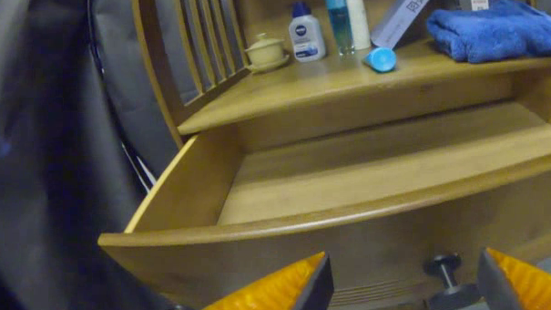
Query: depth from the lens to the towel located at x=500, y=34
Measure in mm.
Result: 244 millimetres.
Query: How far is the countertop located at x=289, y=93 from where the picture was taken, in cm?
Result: 37.8 centimetres.
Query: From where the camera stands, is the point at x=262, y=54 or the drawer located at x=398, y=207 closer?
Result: The drawer located at x=398, y=207.
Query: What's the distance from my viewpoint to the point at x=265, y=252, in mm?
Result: 171 millimetres.
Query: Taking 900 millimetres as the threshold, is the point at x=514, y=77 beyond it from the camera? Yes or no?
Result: No.
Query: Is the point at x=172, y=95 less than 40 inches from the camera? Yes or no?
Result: Yes.
